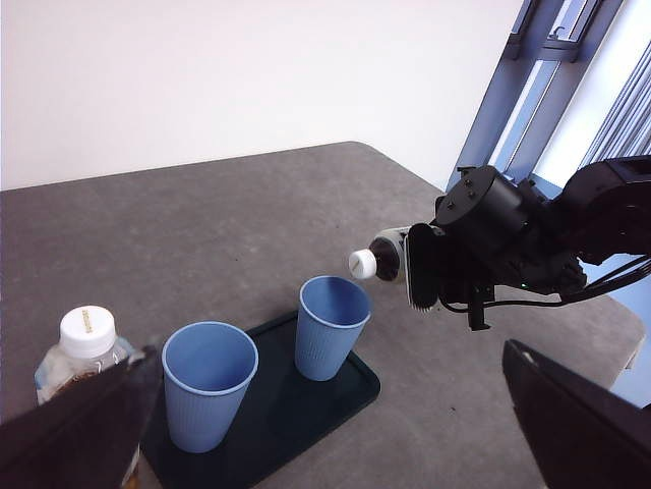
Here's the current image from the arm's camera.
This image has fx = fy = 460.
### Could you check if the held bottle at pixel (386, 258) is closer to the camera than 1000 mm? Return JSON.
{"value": true}

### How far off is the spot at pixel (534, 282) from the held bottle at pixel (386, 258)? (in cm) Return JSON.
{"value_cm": 14.9}

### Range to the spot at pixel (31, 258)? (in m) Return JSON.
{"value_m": 0.613}

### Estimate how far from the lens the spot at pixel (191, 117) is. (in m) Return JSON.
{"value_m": 0.873}

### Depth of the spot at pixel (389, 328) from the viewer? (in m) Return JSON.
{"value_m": 0.679}

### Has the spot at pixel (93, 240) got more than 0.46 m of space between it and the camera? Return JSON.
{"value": true}

